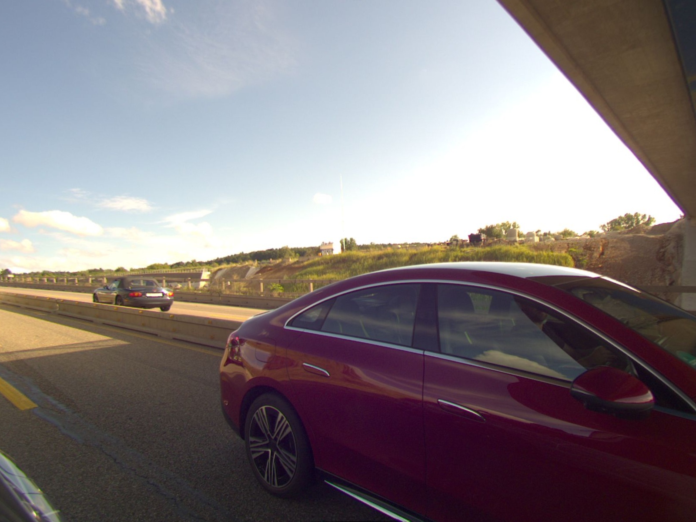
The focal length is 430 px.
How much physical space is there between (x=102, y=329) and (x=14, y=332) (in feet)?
6.42

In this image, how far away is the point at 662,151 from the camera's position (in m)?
19.2

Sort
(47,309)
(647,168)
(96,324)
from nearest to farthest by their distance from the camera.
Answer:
(96,324) → (47,309) → (647,168)

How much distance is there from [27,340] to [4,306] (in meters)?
11.9

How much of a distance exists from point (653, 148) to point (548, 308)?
68.2 feet

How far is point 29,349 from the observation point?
26.7 ft

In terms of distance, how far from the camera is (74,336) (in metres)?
9.67

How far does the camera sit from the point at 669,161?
20.9 m

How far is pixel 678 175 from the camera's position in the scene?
78.6 feet

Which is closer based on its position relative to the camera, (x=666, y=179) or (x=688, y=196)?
(x=666, y=179)

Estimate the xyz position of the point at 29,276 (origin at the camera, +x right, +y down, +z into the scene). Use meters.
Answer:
(-38.68, 1.80, 53.99)

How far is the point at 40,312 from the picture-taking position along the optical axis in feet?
51.1

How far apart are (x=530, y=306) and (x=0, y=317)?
54.6 feet

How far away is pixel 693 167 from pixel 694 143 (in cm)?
513

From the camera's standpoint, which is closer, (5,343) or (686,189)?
(5,343)

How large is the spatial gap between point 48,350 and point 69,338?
1627 mm

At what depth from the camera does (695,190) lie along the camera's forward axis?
2786cm

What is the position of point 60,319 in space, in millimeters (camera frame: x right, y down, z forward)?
(-8472, 1692, 13048)

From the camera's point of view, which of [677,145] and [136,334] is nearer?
[136,334]

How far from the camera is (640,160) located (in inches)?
803

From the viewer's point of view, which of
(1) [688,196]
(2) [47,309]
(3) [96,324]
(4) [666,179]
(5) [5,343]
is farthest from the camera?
(1) [688,196]

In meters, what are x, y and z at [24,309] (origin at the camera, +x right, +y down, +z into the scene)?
(-12.22, 1.78, 16.78)

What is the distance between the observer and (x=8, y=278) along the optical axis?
2076 inches
